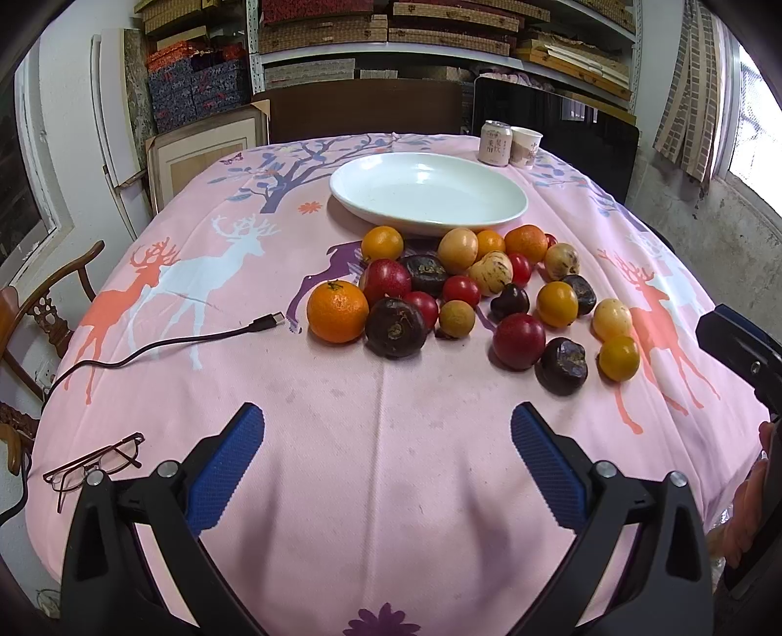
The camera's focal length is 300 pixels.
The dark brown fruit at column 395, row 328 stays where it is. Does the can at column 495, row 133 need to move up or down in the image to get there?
down

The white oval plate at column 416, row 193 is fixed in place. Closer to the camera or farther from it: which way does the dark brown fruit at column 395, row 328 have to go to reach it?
farther

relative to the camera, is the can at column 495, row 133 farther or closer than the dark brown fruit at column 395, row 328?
farther

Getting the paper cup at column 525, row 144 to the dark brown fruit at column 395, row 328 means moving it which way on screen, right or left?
left

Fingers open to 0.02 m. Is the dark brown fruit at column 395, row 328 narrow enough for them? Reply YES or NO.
NO

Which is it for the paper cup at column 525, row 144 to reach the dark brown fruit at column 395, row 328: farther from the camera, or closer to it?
closer

